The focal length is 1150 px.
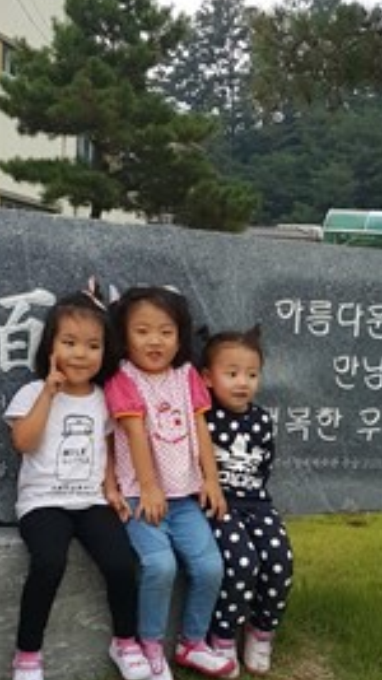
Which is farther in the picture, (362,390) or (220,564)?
(362,390)

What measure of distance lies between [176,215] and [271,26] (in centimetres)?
1233

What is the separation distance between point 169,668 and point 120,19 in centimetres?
1494

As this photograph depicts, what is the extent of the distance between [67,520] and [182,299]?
708 millimetres

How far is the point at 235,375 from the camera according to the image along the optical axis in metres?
3.29

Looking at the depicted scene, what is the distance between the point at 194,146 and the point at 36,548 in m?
14.8

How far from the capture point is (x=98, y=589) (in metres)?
3.09

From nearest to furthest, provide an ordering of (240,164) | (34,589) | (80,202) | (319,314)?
(34,589)
(319,314)
(80,202)
(240,164)

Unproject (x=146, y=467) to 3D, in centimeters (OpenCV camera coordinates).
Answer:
(-12, 34, 305)

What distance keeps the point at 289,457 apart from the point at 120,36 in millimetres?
14327

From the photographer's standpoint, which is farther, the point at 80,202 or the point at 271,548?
the point at 80,202

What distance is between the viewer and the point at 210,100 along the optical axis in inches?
2468

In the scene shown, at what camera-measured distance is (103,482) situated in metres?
3.06

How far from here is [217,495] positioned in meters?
3.16

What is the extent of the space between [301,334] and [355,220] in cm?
3074

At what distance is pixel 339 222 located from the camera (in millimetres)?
33639

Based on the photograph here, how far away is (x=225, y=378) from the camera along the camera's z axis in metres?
3.29

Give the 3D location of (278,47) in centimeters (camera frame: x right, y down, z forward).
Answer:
(44, -145, 594)

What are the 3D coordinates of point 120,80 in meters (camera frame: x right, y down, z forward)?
(-0.94, -3.52, 16.45)

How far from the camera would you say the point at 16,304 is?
3.28 metres

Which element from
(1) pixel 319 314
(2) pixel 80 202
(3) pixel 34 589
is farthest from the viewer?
(2) pixel 80 202

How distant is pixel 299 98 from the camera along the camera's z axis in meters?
5.99
